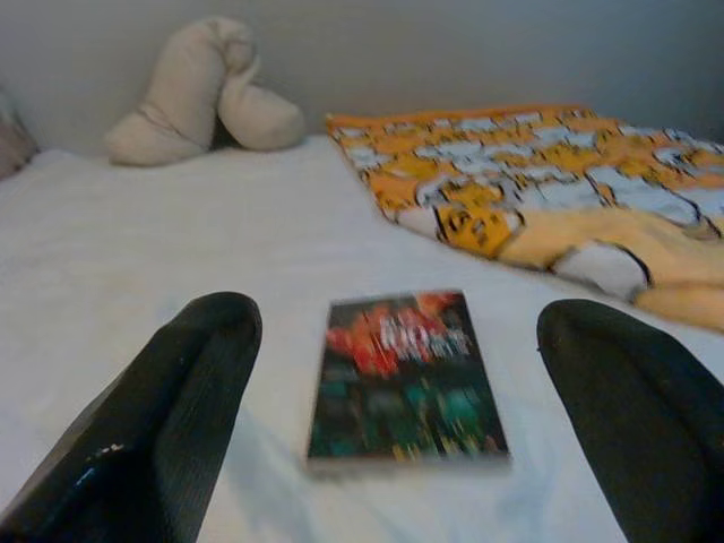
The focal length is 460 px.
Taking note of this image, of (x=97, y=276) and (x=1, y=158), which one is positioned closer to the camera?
(x=97, y=276)

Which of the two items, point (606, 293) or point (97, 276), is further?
point (97, 276)

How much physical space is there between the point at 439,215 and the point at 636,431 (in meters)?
0.58

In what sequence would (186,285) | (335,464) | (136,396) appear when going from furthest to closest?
(186,285), (335,464), (136,396)

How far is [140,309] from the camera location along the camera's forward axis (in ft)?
1.69

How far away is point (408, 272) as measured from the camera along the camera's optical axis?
1.837ft

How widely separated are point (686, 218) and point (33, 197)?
44.60 inches

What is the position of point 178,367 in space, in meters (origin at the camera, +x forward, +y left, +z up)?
(0.068, 0.028, -0.014)

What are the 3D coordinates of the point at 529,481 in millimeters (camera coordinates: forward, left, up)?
(309, -110, -141)

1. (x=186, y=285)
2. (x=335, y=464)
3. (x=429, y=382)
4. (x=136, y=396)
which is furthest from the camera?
(x=186, y=285)

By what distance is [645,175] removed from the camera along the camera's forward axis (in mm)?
798

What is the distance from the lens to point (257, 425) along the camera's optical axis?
0.35 meters

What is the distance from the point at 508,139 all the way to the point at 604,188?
365 millimetres

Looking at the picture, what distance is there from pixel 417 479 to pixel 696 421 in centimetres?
27.8

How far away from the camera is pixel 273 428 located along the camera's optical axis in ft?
1.16

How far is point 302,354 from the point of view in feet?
1.41

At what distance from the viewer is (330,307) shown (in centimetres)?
50.0

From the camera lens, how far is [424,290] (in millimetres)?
521

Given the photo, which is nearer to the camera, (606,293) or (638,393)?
(638,393)

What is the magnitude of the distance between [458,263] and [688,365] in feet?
1.68

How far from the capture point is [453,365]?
0.40m

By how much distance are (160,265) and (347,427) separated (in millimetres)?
390

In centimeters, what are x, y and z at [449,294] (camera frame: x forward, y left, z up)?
(48.1, -8.7, -2.4)
